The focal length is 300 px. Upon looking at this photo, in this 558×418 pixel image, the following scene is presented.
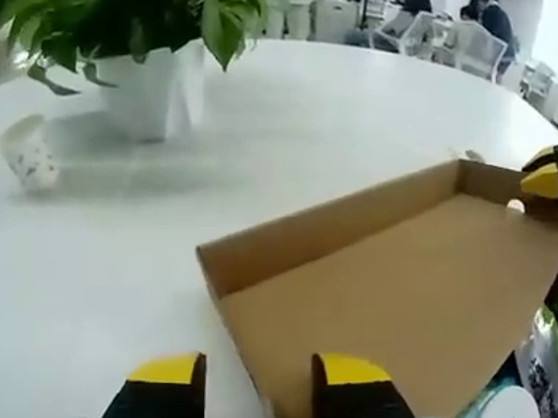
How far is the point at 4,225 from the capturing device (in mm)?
241

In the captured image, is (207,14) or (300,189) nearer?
(207,14)

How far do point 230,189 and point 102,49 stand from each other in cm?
20.3

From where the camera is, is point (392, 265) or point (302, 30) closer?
point (392, 265)

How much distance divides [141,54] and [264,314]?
266 millimetres

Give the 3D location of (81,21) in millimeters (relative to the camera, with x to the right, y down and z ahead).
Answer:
(-179, -183, 194)

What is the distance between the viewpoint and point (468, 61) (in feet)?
7.260

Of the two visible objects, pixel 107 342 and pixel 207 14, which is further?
pixel 207 14

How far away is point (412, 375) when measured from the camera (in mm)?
120

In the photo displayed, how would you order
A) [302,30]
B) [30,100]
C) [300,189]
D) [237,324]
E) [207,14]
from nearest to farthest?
[237,324] → [207,14] → [300,189] → [30,100] → [302,30]

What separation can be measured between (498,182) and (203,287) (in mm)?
307

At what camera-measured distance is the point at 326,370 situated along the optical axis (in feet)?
0.301

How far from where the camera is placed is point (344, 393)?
0.256 ft

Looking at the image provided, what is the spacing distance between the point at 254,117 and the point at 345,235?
0.252m

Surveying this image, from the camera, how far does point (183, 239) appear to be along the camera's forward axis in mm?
252

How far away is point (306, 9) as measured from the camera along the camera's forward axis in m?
2.213

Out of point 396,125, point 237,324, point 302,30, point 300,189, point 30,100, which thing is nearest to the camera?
point 237,324

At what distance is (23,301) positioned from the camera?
185 mm

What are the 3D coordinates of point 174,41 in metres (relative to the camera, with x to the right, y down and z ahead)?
(-0.104, -0.177, 0.264)

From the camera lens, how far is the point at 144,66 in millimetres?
273

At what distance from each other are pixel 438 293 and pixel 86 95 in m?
0.661

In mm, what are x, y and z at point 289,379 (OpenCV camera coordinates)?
(7, 83, 130)

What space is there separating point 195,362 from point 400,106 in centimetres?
53.6
